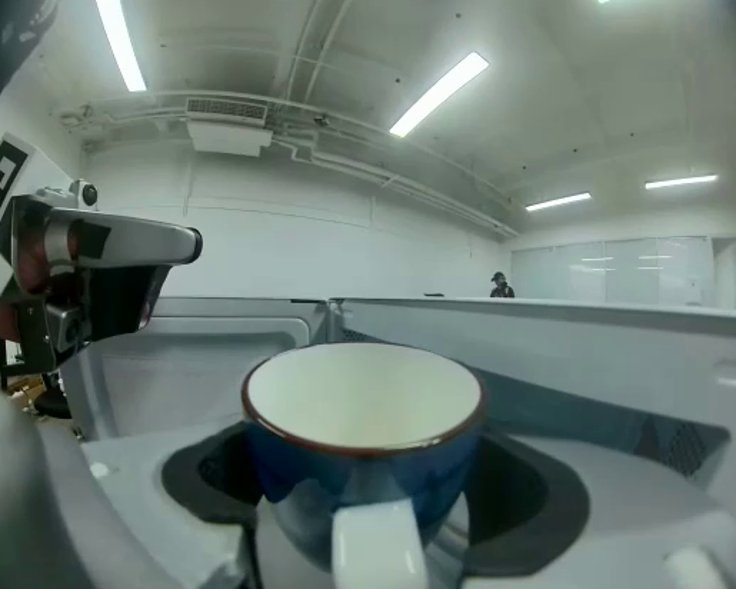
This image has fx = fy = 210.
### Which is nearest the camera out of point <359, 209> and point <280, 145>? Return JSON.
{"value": "point <280, 145>"}

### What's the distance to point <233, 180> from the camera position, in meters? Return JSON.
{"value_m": 2.56}

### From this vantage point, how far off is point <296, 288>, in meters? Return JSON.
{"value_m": 2.98}

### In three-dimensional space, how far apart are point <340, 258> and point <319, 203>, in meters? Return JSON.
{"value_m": 0.89}

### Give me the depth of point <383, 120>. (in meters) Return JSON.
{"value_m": 2.90}

